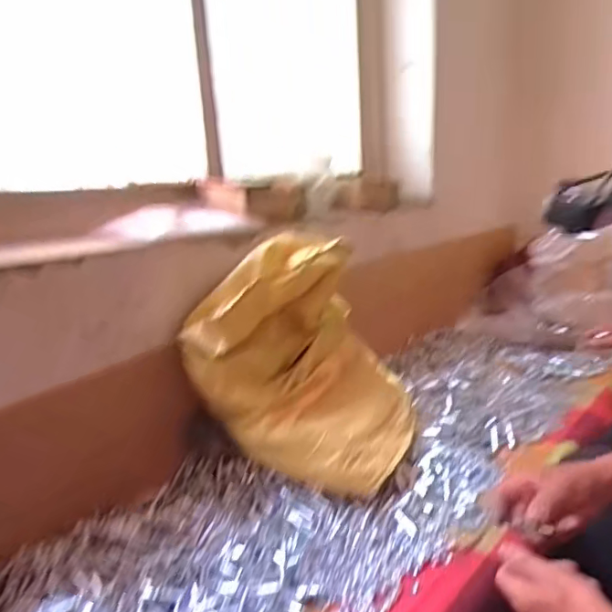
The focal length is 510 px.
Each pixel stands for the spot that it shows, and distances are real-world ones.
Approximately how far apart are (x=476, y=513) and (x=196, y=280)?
0.57 meters

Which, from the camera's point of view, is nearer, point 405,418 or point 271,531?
point 271,531

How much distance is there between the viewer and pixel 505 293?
192.0cm

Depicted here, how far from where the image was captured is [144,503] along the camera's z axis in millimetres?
774

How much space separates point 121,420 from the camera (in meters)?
0.75

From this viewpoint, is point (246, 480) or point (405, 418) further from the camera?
point (405, 418)

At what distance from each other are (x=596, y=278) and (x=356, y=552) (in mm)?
1210

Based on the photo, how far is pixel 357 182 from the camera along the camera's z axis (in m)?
1.33

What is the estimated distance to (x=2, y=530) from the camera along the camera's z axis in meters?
0.67

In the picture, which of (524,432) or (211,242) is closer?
(211,242)

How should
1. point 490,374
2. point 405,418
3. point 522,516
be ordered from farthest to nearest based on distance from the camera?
point 490,374
point 405,418
point 522,516

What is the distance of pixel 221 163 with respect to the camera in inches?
43.61

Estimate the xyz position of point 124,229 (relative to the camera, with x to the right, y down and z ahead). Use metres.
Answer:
(-0.294, -0.123, 0.829)

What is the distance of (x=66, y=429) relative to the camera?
2.273 feet

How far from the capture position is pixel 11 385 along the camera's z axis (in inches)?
28.38

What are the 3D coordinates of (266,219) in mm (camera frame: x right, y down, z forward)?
(-79, -171, 1014)

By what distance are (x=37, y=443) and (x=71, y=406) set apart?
0.196 feet

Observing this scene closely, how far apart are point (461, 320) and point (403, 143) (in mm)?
609

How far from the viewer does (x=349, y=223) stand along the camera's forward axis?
4.421 feet

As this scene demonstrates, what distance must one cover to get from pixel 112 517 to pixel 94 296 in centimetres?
30.1

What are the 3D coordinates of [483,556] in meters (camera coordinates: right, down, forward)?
(0.237, 0.334, 0.682)

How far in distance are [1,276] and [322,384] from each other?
1.606 ft

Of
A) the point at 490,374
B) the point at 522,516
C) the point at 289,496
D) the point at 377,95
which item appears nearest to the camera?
the point at 522,516
